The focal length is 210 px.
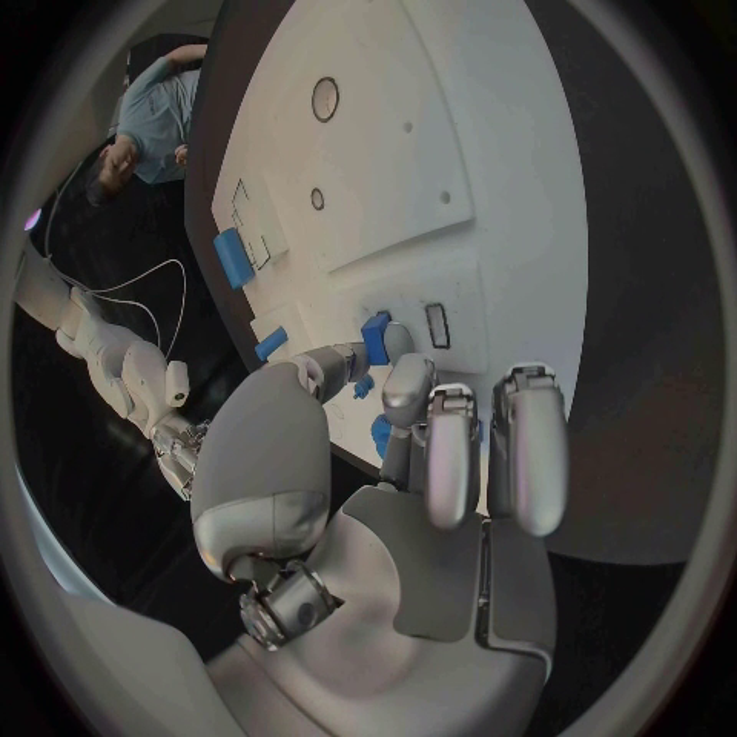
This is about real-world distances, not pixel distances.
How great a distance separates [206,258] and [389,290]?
17.30 inches

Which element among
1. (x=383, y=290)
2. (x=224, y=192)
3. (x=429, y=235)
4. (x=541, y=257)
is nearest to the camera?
(x=541, y=257)

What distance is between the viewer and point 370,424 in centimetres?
24.9

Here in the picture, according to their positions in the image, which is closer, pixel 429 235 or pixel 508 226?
pixel 508 226

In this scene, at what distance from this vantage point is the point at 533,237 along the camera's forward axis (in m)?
0.07

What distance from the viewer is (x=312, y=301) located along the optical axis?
182 millimetres

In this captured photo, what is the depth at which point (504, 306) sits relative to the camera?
0.297 feet

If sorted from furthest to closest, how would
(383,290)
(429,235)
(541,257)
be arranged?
(383,290) > (429,235) > (541,257)

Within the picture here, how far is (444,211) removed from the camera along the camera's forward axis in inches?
3.19

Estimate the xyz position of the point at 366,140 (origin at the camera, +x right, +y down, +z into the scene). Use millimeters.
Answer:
(-2, -93, 82)

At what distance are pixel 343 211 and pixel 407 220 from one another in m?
0.04

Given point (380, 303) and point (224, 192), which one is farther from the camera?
point (224, 192)

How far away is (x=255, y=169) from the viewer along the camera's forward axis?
0.457ft

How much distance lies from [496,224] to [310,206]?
115 mm

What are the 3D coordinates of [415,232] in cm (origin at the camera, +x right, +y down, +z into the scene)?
(2.2, -5.4, 9.4)

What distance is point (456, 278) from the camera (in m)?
0.09

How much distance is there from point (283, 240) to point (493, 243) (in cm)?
16.2

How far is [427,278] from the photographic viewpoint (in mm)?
103

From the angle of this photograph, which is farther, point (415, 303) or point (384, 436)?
point (384, 436)

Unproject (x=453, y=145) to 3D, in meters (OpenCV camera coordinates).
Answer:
(0.035, -0.075, 0.064)

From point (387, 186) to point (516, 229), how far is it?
6.3 centimetres

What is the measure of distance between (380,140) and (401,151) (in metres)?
0.01

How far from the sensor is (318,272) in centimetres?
15.8
